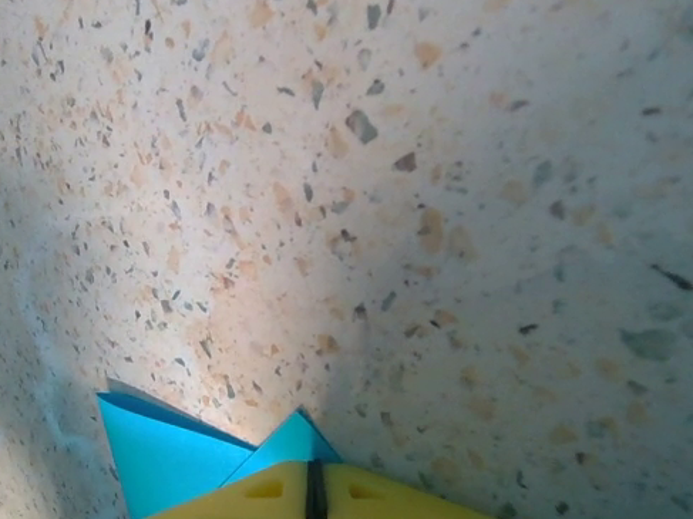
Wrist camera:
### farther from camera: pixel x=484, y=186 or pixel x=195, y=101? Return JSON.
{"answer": "pixel x=195, y=101"}

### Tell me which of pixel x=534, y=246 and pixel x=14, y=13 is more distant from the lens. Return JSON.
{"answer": "pixel x=14, y=13"}

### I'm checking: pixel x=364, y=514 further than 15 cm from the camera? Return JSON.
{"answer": false}

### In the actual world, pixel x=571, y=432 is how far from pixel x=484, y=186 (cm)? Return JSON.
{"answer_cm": 3.0}

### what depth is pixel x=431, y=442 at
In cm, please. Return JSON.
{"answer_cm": 7.7}

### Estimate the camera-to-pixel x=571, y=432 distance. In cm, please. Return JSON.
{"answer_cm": 6.5}

